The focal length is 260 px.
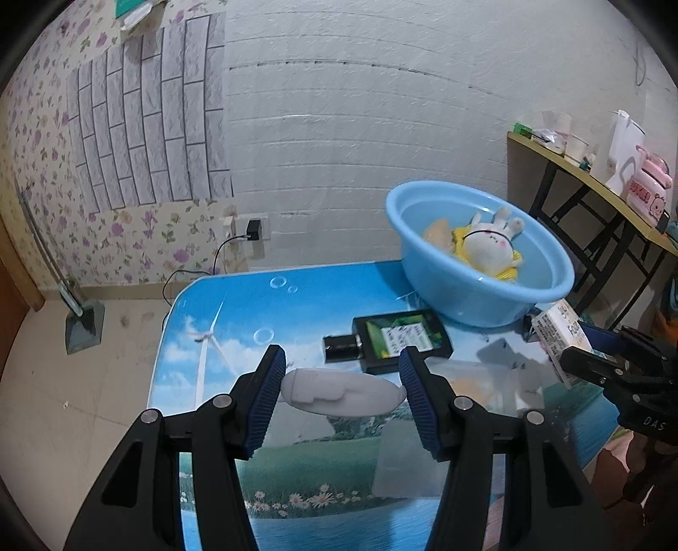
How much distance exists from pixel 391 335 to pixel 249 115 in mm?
669

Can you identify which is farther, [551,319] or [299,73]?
[299,73]

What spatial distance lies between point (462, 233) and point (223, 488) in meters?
0.39

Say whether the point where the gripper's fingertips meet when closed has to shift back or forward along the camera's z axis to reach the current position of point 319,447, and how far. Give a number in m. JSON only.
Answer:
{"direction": "forward", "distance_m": 0.044}

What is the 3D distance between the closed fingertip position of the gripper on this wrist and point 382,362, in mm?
95

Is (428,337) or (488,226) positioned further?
(488,226)

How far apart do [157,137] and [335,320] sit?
765mm

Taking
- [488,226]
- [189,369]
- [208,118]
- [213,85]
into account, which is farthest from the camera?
[208,118]

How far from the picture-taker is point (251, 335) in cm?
25.3

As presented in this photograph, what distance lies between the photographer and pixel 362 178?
0.74 m

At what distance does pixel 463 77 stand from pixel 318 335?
0.80 m

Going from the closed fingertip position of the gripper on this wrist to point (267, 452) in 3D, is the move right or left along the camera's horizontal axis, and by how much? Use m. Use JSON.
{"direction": "left", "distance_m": 0.057}

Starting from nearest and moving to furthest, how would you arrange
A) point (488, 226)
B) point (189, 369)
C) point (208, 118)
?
point (189, 369) < point (488, 226) < point (208, 118)

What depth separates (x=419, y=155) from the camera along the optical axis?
0.70 meters

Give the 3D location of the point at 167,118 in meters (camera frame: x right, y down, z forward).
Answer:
(-0.499, -0.475, 0.507)

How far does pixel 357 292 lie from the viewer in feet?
1.02

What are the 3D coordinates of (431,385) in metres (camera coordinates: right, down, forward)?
(0.033, 0.037, 0.085)

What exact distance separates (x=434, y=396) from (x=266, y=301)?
242 millimetres

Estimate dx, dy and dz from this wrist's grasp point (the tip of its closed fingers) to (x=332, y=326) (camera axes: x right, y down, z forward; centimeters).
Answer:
(-0.9, 1.0, 13.8)

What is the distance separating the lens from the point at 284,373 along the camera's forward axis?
0.367ft

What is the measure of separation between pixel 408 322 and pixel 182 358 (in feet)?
0.77

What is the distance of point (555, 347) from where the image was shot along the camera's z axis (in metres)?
0.13

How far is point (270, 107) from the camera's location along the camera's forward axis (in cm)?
56.1

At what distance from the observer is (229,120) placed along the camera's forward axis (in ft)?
1.85

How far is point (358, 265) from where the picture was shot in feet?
1.14

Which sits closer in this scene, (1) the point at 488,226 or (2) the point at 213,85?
(1) the point at 488,226

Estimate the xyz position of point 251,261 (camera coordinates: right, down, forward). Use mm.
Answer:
(-327, -82, 911)
